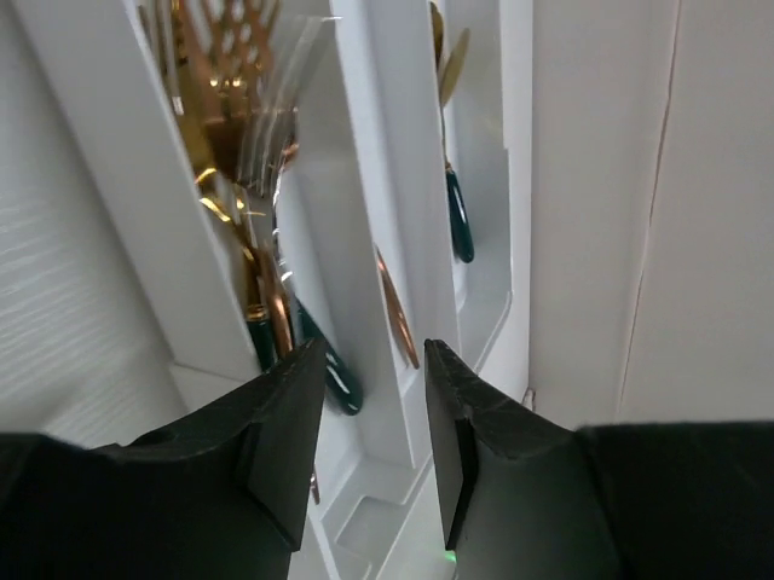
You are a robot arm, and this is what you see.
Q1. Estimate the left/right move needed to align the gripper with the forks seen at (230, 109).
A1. In the left-right direction, the forks seen at (230, 109) is displaced from the claw by 4.1 cm to the left.

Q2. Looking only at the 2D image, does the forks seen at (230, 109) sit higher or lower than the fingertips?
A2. The forks seen at (230, 109) is higher in the 2D image.

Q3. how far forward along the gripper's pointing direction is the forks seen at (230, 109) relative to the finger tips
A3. Along the gripper's pointing direction, the forks seen at (230, 109) lies ahead of the fingertips by 4.9 cm.

